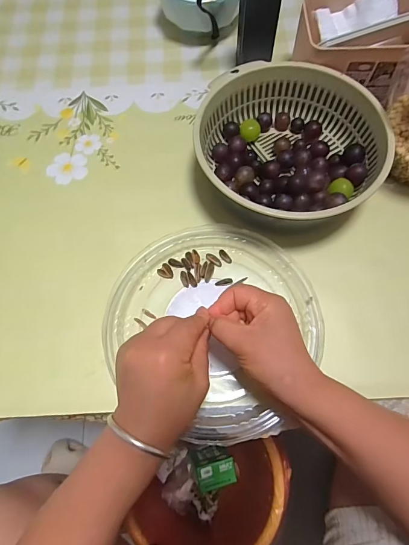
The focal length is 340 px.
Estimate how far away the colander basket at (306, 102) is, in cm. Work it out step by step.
Edge pixels: (193, 143), (394, 143)
True size ≈ 25.4 cm
Size in the image = 394 − 193 = 201 px
Depth = focal length × true size ÷ size in the image = 340 × 25.4 ÷ 201 = 43.0 cm
